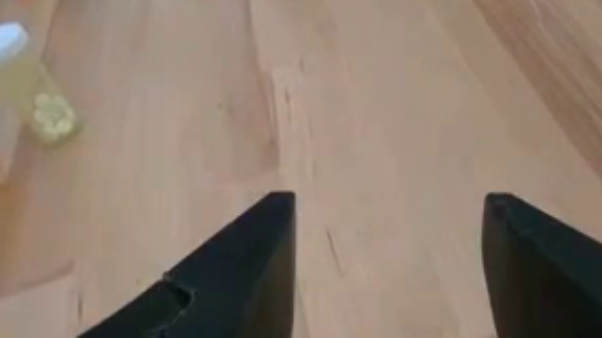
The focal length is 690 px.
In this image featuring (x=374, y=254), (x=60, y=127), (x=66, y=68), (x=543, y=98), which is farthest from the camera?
(x=66, y=68)

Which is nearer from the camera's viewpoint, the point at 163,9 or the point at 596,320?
the point at 596,320

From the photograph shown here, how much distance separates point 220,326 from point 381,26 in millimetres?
293

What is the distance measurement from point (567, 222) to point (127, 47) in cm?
28.4

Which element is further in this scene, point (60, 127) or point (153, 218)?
point (60, 127)

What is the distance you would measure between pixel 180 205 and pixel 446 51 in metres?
0.14

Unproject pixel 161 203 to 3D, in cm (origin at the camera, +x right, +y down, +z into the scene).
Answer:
(-6.0, 1.4, 30.1)

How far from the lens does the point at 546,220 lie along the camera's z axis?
0.305 ft

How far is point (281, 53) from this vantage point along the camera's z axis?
0.35m

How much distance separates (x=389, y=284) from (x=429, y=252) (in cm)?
1.8

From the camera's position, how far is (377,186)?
267 mm

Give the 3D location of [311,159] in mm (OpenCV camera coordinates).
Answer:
(5, -4, 290)

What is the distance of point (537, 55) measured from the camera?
0.29 meters

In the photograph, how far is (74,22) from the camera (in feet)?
1.52

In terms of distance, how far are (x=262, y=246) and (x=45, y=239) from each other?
0.25 m

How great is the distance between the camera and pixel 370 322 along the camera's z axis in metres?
0.23

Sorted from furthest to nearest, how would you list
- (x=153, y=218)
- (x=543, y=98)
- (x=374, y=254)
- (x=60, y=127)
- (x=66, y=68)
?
(x=66, y=68) > (x=60, y=127) > (x=153, y=218) > (x=543, y=98) > (x=374, y=254)

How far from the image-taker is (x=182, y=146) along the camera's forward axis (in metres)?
0.33

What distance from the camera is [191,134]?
1.085 feet

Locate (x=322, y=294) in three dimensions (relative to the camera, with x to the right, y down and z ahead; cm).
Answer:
(0.8, 4.3, 24.0)

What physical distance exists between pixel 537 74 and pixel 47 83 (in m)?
0.24

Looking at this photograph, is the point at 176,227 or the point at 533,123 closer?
the point at 533,123

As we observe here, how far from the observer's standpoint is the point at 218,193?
0.29 m
